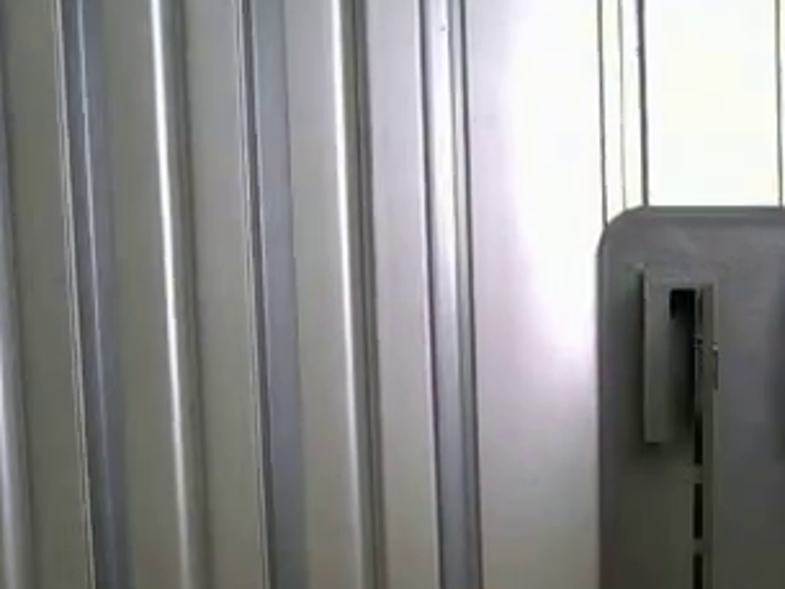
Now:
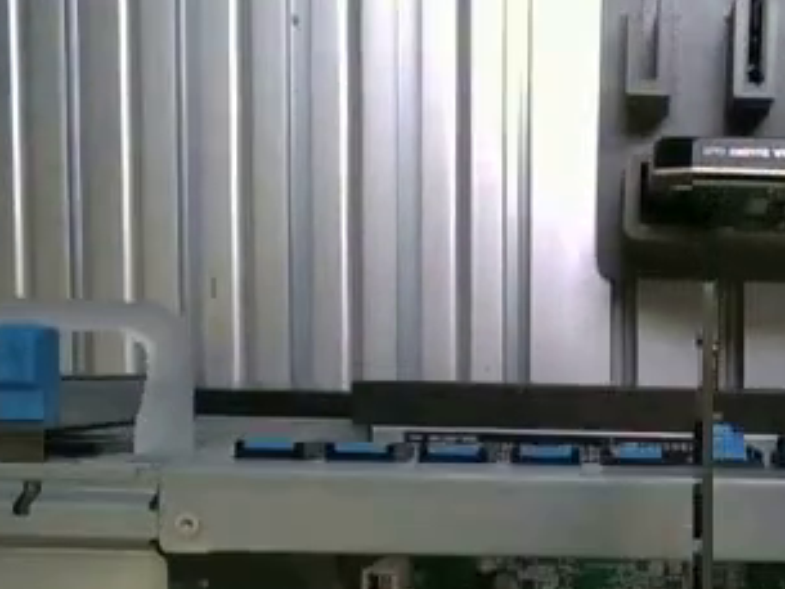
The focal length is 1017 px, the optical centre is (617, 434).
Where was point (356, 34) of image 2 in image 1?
out of view
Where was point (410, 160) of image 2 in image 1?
out of view
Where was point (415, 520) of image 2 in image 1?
out of view
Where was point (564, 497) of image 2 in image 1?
out of view
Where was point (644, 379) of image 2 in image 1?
out of view
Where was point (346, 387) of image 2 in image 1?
out of view
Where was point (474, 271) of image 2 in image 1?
out of view
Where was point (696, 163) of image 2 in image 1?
out of view
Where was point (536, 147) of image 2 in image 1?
out of view
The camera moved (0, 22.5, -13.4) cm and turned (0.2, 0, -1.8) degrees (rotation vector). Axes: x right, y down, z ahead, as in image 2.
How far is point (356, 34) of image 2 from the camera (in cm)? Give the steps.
Match in image 1: out of view, so can't triangulate
Depth ≈ 36.4 cm
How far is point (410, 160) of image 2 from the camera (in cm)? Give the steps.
Match in image 1: out of view, so can't triangulate
Depth ≈ 36.6 cm
